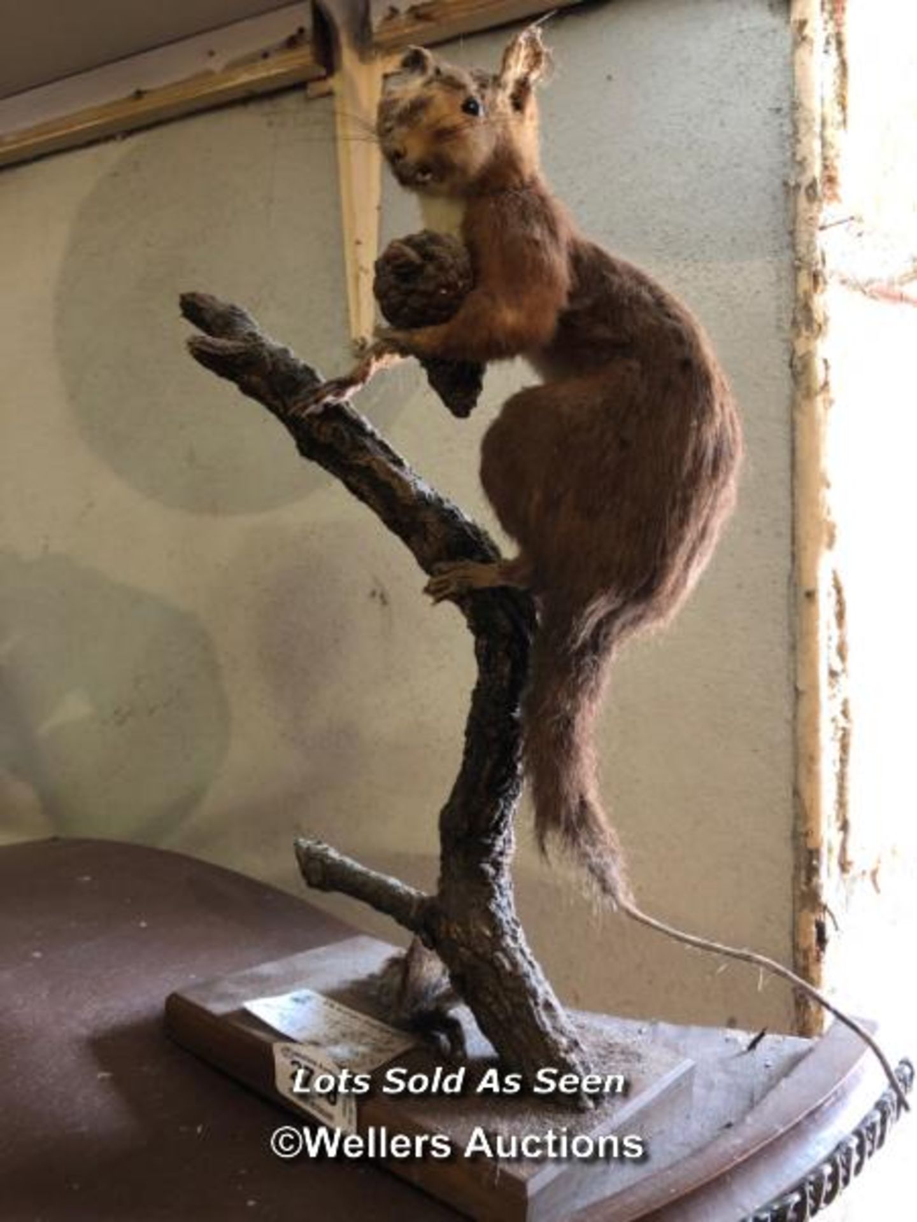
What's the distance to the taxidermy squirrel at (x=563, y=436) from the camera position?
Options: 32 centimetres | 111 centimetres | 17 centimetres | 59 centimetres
59 centimetres
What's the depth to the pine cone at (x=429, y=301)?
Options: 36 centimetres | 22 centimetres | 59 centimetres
59 centimetres
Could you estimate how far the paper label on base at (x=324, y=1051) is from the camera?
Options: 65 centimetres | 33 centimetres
65 centimetres
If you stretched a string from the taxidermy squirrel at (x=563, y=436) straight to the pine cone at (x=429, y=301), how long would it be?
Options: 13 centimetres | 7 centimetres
7 centimetres
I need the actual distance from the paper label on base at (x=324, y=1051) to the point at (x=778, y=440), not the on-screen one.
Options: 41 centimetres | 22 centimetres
41 centimetres
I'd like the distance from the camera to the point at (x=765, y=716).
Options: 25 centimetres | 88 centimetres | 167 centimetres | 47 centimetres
88 centimetres
